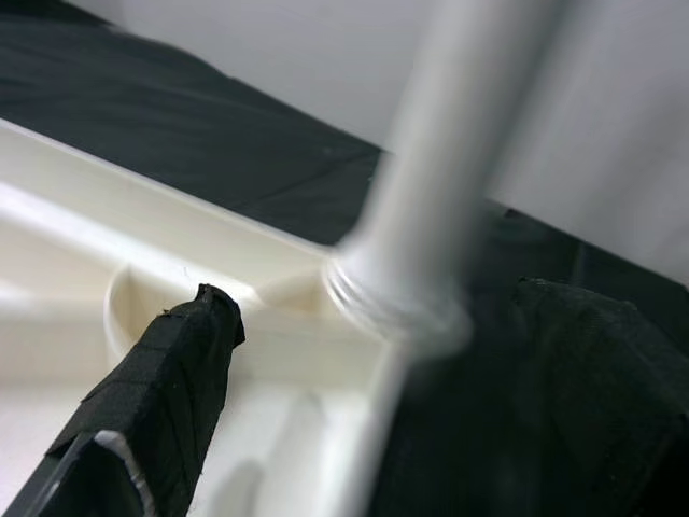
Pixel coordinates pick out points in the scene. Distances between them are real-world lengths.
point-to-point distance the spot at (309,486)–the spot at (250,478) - 2.1 centimeters
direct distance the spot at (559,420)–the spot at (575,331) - 1.7 centimeters
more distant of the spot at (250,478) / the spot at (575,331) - the spot at (250,478)
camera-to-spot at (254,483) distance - 15.3 centimeters
